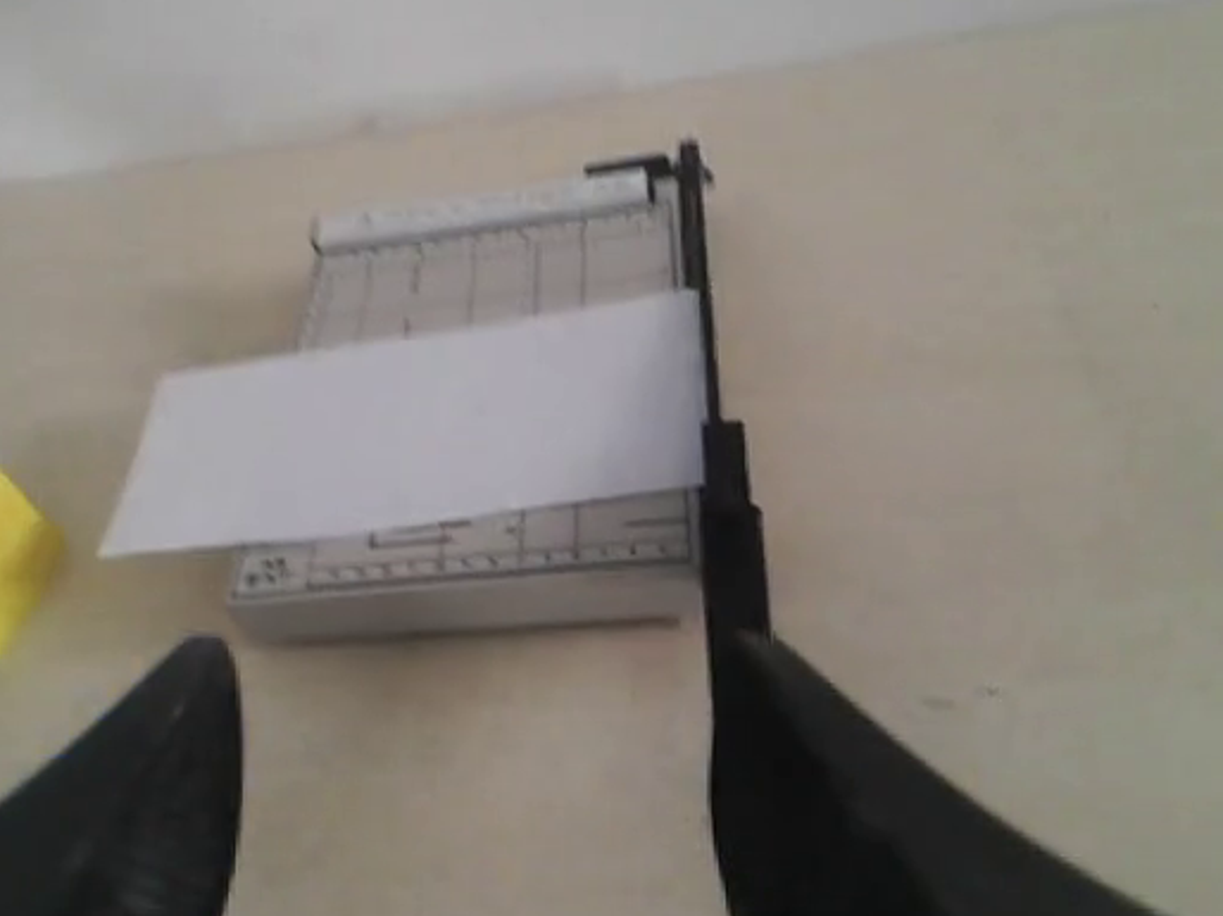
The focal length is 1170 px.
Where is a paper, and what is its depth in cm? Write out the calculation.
Position in the image: (579, 405)
Edge pixels: (134, 466), (702, 386)
Apparent span = √((702 − 134)² + (466 − 386)²) = 574 px
Physical span ≈ 23.9 cm
Distance = focal length × physical span / apparent span = 1170 × 23.9 / 574 = 48.7 cm
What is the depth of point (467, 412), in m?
0.475
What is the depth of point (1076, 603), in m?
0.401
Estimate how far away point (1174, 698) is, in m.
0.372
